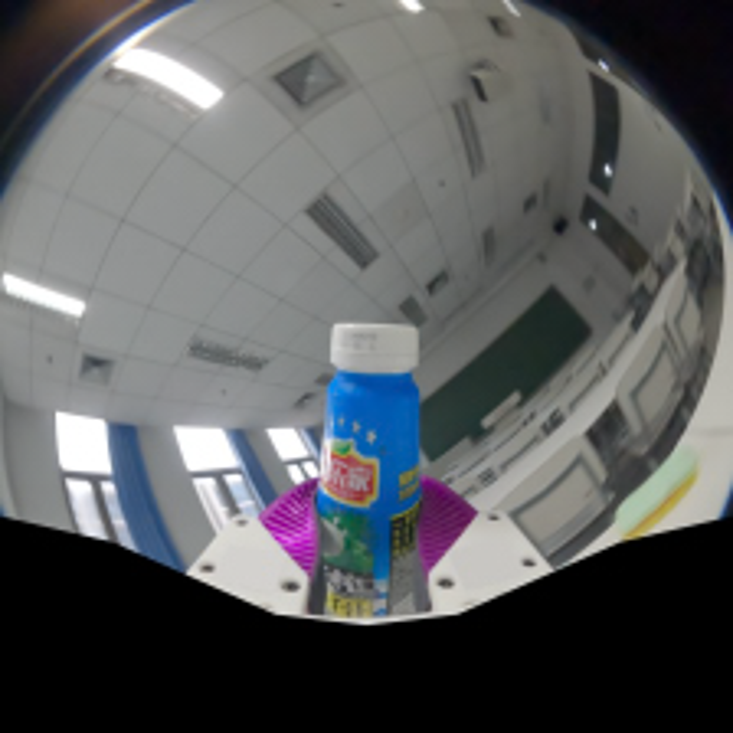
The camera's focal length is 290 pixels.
Camera-to-point (x=430, y=427) range in m?
roughly 5.08 metres
Judging from the image, how far is point (x=587, y=243) from point (x=453, y=371) in m?
roughly 4.12 metres
Hey, which is nearer the camera, point (x=237, y=508) or point (x=587, y=243)?
point (x=237, y=508)
